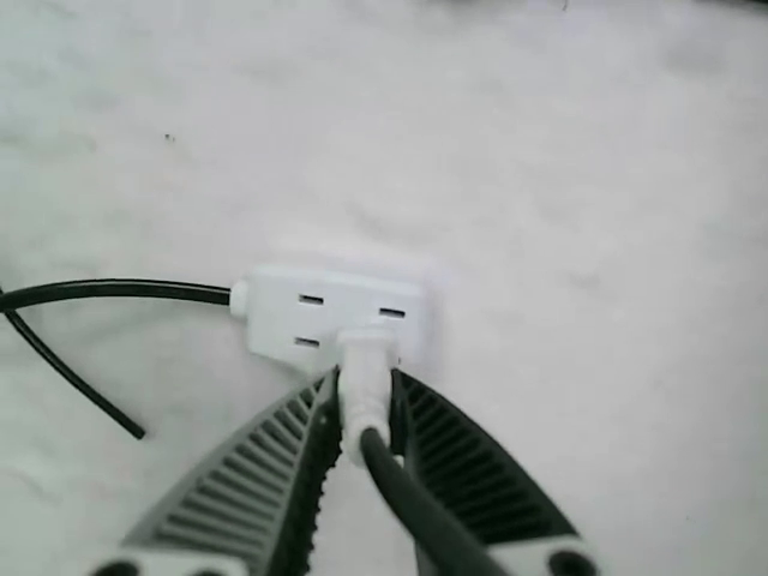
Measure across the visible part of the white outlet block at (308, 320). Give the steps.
Physical span ~ 6.2 cm
Edge pixels: (232, 313), (426, 333)
Apparent span = sqrt((426 - 232)**2 + (333 - 313)**2) = 195 px
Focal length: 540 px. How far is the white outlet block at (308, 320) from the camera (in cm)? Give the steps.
Distance = focal length * physical span / apparent span = 540 * 6.2 / 195 = 17.2 cm
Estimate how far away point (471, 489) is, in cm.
9.1
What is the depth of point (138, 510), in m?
0.200
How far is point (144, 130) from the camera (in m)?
0.174
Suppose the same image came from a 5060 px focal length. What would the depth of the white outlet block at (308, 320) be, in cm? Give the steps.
Distance = focal length * physical span / apparent span = 5060 * 6.2 / 195 = 160.9 cm
